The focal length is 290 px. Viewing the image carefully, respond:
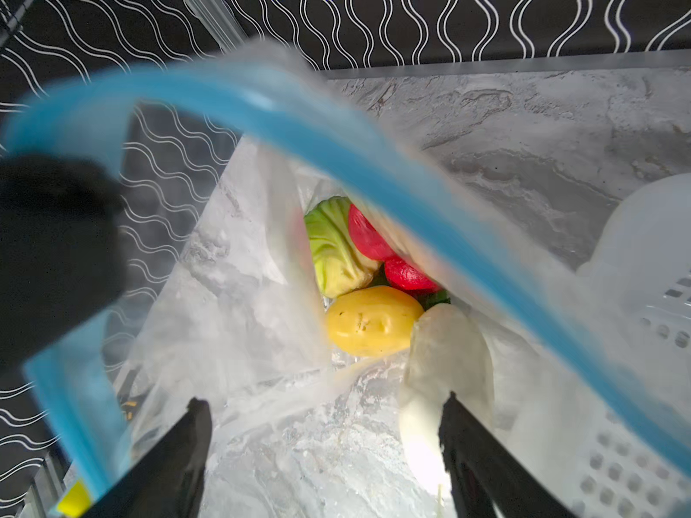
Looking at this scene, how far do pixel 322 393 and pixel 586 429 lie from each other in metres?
0.214

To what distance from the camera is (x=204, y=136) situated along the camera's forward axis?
525mm

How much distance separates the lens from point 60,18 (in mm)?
333

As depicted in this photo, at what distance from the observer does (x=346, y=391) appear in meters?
0.297

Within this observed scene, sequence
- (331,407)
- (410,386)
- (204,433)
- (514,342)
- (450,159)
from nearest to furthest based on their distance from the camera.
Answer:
1. (204,433)
2. (410,386)
3. (514,342)
4. (331,407)
5. (450,159)

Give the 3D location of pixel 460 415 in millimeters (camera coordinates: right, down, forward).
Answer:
(33, 43, 88)

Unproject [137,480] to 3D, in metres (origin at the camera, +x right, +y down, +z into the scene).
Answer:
(-0.045, 0.045, 0.060)

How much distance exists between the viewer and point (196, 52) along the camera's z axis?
0.477 metres

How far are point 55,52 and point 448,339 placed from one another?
0.545 meters

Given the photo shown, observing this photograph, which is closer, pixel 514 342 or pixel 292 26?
pixel 514 342

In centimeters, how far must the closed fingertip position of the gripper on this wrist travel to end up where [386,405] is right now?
20.6

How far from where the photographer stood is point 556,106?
0.304 metres

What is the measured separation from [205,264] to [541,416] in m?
0.440

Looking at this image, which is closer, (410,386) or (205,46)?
(410,386)

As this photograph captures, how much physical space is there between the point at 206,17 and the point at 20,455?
72.1 centimetres

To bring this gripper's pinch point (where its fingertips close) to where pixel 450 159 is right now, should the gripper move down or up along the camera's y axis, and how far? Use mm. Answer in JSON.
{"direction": "up", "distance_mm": 153}

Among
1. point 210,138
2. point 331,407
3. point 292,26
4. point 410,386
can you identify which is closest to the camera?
point 410,386

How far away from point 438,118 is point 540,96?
0.332 ft

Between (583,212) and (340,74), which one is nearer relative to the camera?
(583,212)

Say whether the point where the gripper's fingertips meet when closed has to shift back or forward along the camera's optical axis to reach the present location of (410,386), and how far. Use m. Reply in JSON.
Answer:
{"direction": "forward", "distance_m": 0.063}

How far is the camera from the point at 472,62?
0.384 m

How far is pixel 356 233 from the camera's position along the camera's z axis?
257 mm

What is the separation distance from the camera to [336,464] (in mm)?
280

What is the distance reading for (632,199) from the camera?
0.544 feet

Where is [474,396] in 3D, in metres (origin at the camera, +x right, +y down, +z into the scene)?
(0.066, 0.066, 0.156)

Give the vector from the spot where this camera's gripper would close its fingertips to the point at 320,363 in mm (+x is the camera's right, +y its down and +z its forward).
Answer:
(-21, 58, 222)

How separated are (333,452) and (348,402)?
45mm
